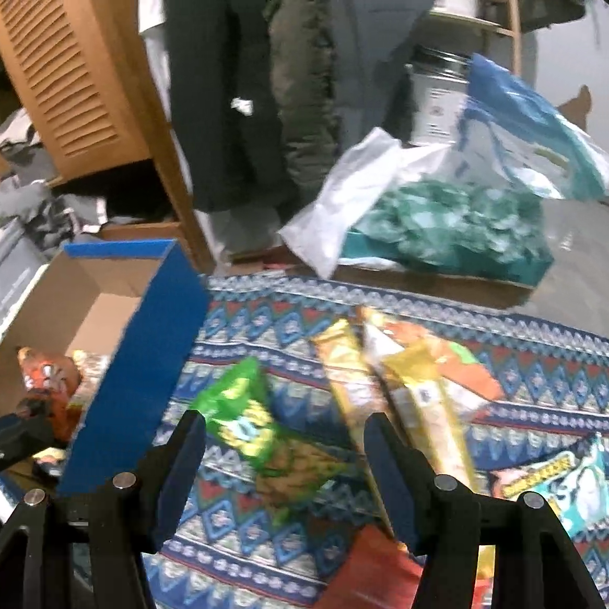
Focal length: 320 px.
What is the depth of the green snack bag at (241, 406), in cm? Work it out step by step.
Real size: about 7.1 cm
Edges: (218, 378), (274, 447)
Size in the image = sqrt((274 - 218)^2 + (447 - 378)^2) = 89 px
Distance from the camera = focal length * real size / size in the image = 320 * 7.1 / 89 = 25.5 cm
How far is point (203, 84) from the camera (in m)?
0.402
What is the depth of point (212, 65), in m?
0.375
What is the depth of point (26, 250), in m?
0.524
